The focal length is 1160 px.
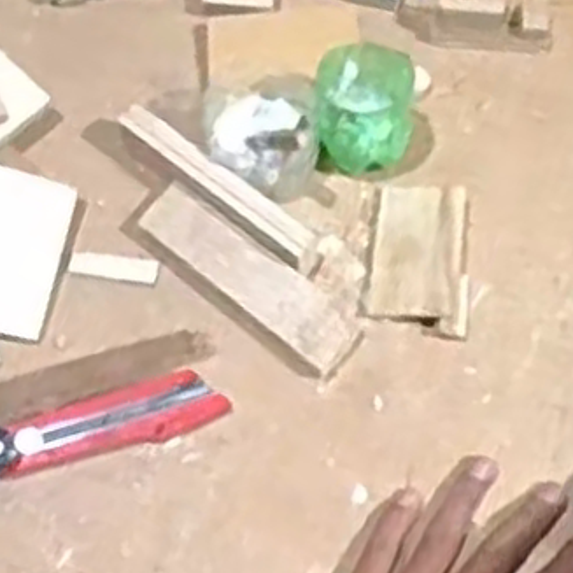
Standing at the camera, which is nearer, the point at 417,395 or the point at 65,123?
the point at 417,395

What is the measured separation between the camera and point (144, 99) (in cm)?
72.1

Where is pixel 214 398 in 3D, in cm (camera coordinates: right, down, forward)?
(-3.9, 6.0, 64.5)

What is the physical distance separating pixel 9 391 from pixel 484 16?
36.2 cm

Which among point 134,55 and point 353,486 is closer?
point 353,486

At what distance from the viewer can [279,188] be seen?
2.260 ft

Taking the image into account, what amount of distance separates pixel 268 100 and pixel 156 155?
0.076 metres

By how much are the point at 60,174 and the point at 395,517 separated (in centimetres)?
27.8

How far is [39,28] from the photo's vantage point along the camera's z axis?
754 millimetres

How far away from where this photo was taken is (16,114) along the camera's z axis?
0.686m

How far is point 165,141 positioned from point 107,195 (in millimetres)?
50

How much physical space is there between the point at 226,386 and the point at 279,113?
6.65 inches

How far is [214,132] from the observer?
0.676 m

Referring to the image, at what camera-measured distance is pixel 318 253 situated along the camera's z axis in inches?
26.43

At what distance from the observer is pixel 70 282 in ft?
2.196

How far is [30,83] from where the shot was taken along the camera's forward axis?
69.4cm

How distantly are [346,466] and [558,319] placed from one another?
5.69 inches

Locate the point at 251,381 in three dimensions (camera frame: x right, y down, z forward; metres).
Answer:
(-0.019, 0.051, 0.649)

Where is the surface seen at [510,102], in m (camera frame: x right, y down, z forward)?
(0.140, -0.115, 0.719)

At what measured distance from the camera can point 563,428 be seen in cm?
63.7

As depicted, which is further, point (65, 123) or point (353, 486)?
point (65, 123)
